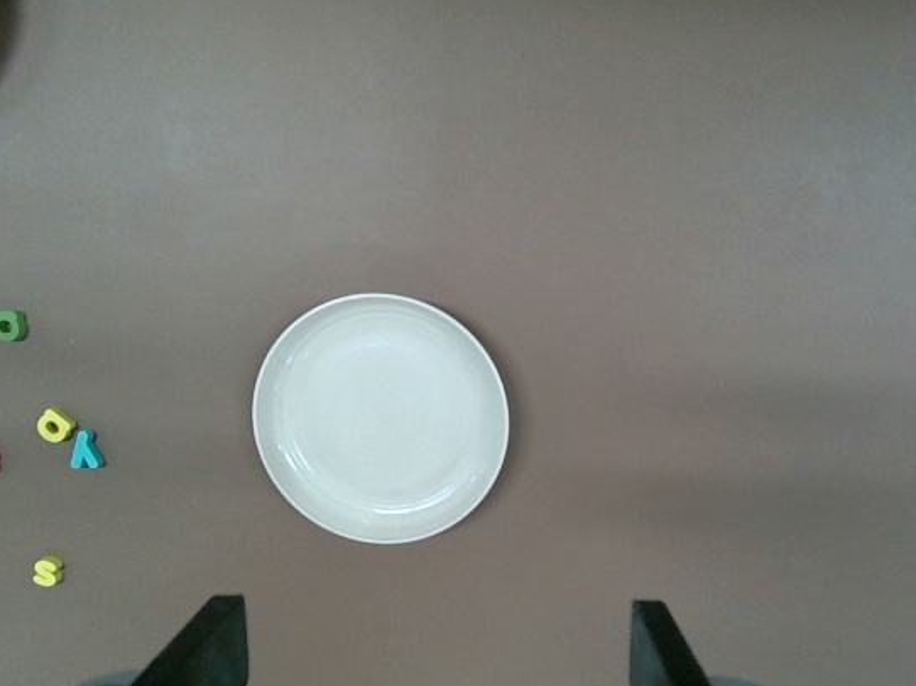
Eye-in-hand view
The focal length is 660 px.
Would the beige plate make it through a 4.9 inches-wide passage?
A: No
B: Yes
A
